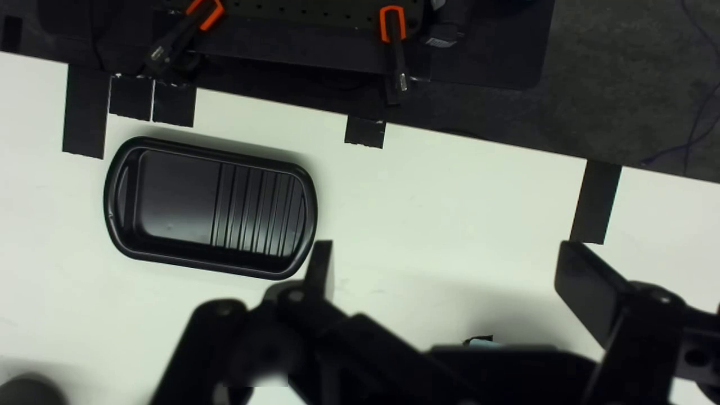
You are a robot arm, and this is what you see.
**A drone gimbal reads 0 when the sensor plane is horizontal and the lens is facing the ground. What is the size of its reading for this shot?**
12°

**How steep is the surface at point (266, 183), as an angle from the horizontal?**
2°

